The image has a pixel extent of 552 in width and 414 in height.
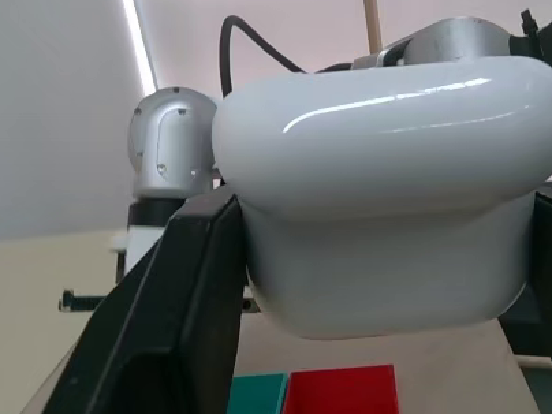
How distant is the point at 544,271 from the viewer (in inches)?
3.51

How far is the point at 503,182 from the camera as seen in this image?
0.073m

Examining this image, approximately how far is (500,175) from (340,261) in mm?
29

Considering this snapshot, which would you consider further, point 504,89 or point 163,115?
point 163,115

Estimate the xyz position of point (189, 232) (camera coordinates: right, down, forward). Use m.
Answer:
(-0.013, 0.004, 0.083)

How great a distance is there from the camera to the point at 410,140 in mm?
72

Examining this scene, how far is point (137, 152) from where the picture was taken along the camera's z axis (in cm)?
34.7

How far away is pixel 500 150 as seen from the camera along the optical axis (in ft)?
0.232

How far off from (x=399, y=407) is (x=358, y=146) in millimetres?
299

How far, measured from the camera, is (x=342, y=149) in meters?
0.073

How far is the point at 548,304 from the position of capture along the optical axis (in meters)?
0.088

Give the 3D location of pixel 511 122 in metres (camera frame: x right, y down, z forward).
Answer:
(0.032, -0.012, 0.070)

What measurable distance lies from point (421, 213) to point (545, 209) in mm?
23

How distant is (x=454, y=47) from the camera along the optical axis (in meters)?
0.269

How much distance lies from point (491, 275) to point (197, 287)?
4.9cm

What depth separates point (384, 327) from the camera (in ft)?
0.314

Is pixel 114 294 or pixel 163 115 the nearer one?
pixel 114 294

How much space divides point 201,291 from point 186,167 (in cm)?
27.6

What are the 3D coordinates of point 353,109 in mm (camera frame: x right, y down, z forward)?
(11, -14, 75)

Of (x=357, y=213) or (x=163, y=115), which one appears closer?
(x=357, y=213)

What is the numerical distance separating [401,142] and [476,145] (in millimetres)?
10
